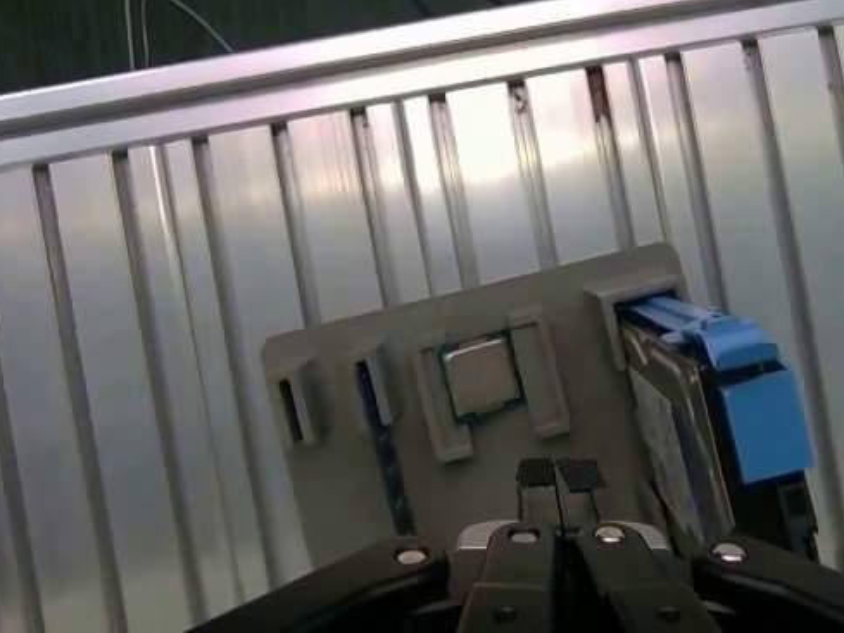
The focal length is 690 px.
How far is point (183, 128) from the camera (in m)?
0.339
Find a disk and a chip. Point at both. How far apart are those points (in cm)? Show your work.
Disk: at (696, 407), depth ≈ 19.3 cm
Chip: at (477, 376), depth ≈ 32.0 cm
Offset in the image plane ≈ 7.1 cm
Depth offset = 32.0 − 19.3 = 12.7 cm
Distance = √(offset in the image plane² + depth offset²) = √(7.1² + 12.7²) = 14.5 cm
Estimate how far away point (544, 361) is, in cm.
32.2
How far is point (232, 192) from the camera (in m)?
0.339
